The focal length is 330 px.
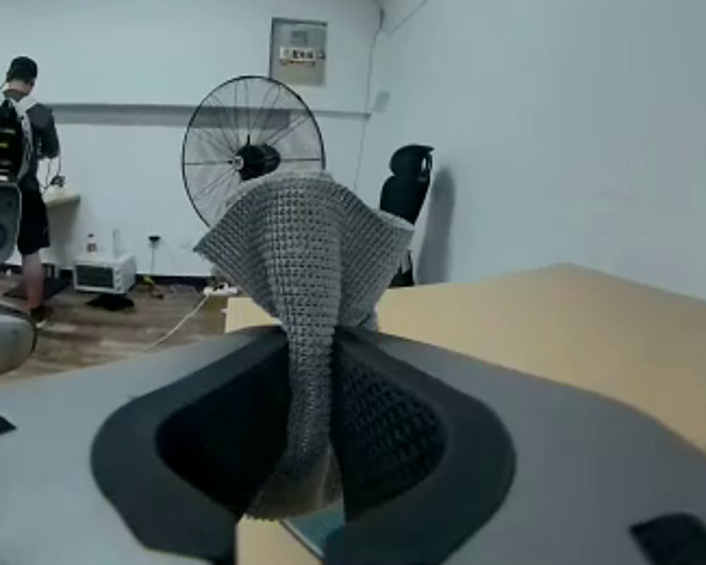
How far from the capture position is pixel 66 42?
1495 mm

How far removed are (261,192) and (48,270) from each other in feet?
10.566

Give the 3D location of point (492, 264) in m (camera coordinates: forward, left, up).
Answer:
(1.451, -0.611, 0.059)

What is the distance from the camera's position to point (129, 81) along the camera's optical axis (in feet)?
5.850

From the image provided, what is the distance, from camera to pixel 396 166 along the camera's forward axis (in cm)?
147.8

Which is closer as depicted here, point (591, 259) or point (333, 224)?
point (333, 224)

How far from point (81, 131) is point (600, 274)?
3.173m

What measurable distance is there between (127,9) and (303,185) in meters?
2.930

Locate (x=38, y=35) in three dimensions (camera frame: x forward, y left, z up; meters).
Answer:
(1.387, 2.508, 1.728)

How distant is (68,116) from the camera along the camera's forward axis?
1786 mm

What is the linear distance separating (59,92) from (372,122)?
2.539m

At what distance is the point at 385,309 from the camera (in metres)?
0.689

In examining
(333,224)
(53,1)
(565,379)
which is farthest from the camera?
(53,1)

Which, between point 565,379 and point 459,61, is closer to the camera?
point 565,379

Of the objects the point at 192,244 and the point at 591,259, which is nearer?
the point at 591,259

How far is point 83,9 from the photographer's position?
1422mm

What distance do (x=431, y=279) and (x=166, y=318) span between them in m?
1.669

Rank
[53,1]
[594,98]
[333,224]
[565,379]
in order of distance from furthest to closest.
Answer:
[53,1]
[594,98]
[565,379]
[333,224]

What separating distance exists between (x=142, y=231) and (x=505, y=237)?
2.461m

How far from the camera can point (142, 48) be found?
5.603ft

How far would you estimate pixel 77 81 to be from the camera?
5.443ft

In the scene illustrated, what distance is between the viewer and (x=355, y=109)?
229.5cm

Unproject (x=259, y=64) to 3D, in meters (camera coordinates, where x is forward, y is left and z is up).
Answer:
(1.994, 0.681, 1.582)
